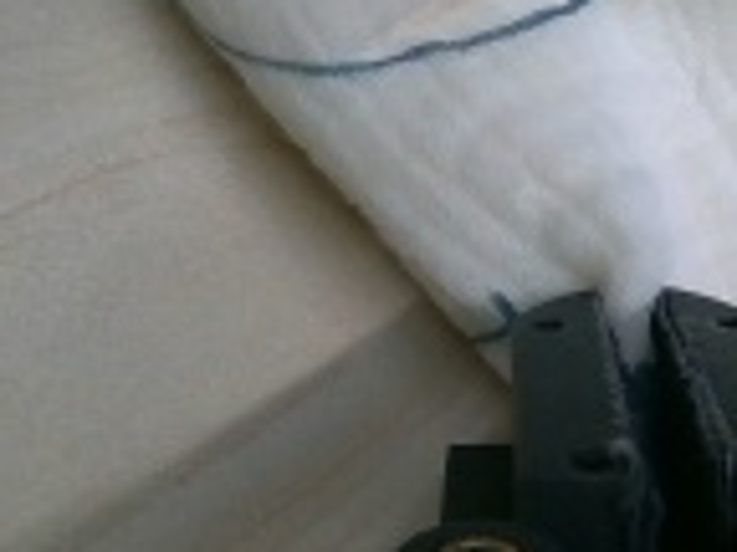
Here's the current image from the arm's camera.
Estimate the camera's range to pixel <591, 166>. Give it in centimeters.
Approx. 9.5 centimeters
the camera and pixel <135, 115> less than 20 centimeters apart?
Yes
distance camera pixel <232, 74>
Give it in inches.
Approx. 4.7 inches
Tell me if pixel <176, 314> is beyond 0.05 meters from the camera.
Yes
